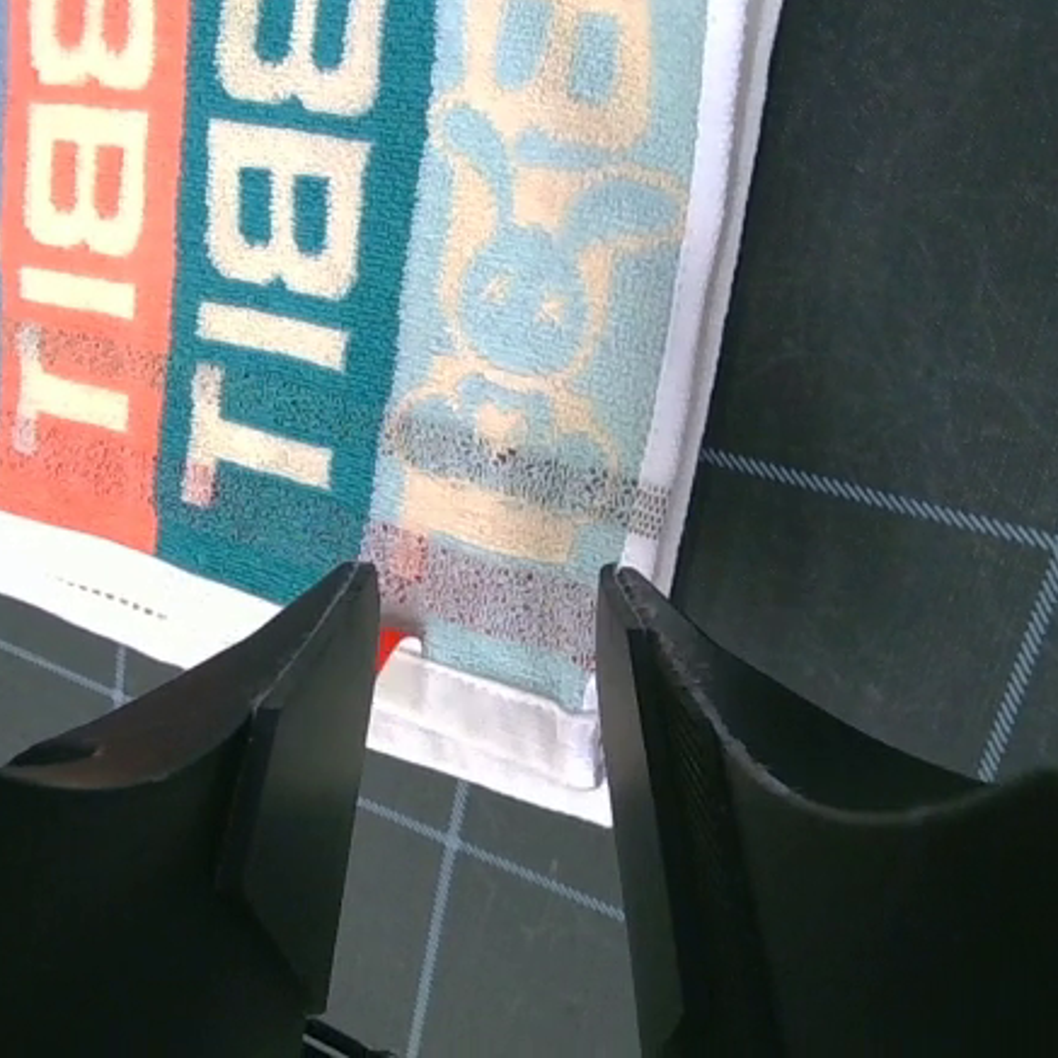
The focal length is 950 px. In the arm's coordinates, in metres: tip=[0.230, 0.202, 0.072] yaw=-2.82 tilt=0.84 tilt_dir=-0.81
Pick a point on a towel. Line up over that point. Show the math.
Towel: pixel (284, 236)
Spot straight below the gripper: (585, 537)
Gap right in the image ~ -0.072 m
Gap up in the image ~ 0.062 m
Image right, in the arm's axes = (cos(yaw), sin(yaw)) = (cos(-2.82), sin(-2.82)) = (-0.949, -0.316)
Image up, in the arm's axes = (-sin(yaw), cos(yaw)) = (0.316, -0.949)
Move = gap right * image right + gap up * image up = -0.072 * (-0.949, -0.316) + 0.062 * (0.316, -0.949) = (0.088, -0.036) m
Goal = tip + move = (0.230, 0.202) + (0.088, -0.036) = (0.318, 0.166) m
Length of the move = sqrt(0.088**2 + (-0.036)**2) = 0.095 m
Lined up before the move (within 0.02 m)? 0.095 >= 0.02, so no
